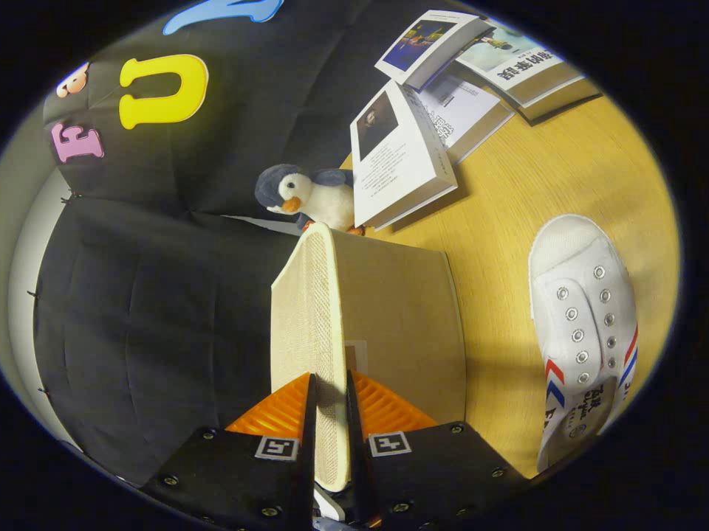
The distance separating the small plush penguin near (309, 195) and the brown storage box near (401, 324) is roughly 31.1cm.
The distance separating the surface at (235, 437) and the surface at (518, 271) is roughly 26.1cm.
The distance separating the surface at (521, 352) and the surface at (248, 184) is roughly 96.1cm.
The distance separating the surface at (238, 186) and the surface at (159, 139) is roughly 39.7cm.
The scene depth at the surface at (502, 405) is 17.4cm.
Comparing the brown storage box near (401, 324) and the small plush penguin near (309, 195), the smaller distance from the camera belongs to the brown storage box.
